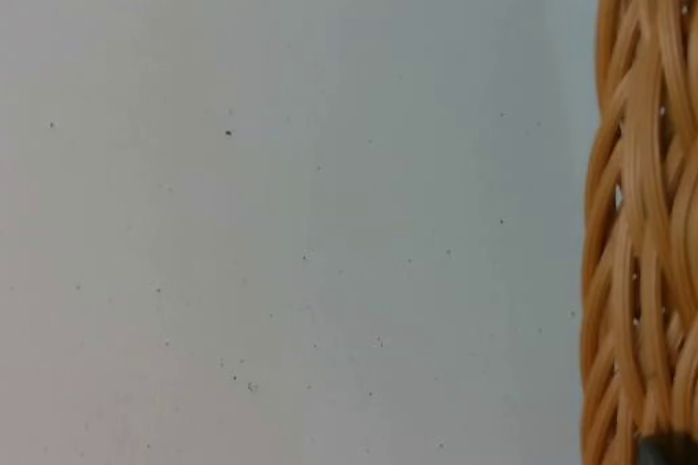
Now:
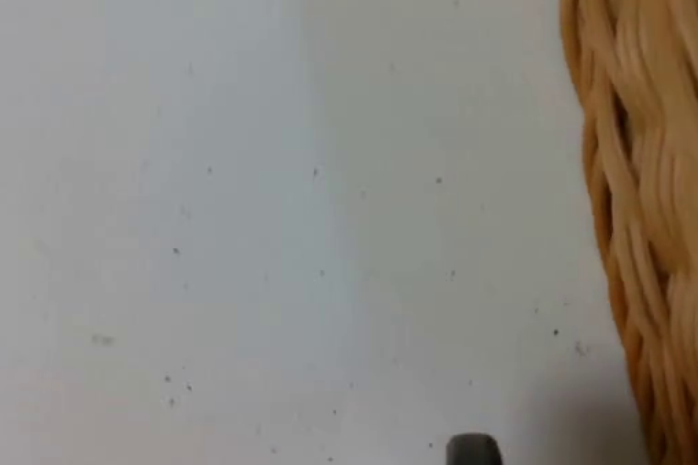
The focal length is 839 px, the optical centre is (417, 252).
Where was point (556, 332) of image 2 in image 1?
[236, 377]
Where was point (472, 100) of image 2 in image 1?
[183, 243]
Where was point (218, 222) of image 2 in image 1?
[20, 317]
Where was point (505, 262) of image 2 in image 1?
[203, 336]
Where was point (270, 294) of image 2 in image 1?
[52, 357]
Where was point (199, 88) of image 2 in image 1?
[10, 241]
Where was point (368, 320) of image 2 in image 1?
[113, 372]
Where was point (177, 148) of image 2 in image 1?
out of view
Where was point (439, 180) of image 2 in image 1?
[162, 289]
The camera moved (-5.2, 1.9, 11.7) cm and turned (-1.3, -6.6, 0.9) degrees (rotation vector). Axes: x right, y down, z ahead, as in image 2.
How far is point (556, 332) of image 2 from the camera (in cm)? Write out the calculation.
Same point in image 1: (236, 377)
Lens distortion: small
Without the rotation = (236, 377) rotated by (1.3, 6.6, -0.9) degrees = (337, 358)
Parallax in x = 337 - 556 = -219 px
Pixels from centre = 337 - 417 = -80 px
Depth = (focal length · move right - pixels from centre · move ahead) / parallax = (839 · (-5.2) - (-80) · 11.7) / (-219) = (-4362.8 - (-936)) / (-219) = -3426.8 / (-219) = 15.6 cm
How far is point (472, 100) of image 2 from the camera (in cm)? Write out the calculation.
Same point in image 1: (183, 243)
Lens distortion: small
Without the rotation = (183, 243) rotated by (1.3, 6.6, -0.9) degrees = (284, 227)
Parallax in x = 284 - 472 = -188 px
Pixels from centre = 284 - 417 = -133 px
Depth = (focal length · move right - pixels from centre · move ahead) / parallax = (839 · (-5.2) - (-133) · 11.7) / (-188) = (-4362.8 - (-1556.1)) / (-188) = -2806.7 / (-188) = 14.9 cm
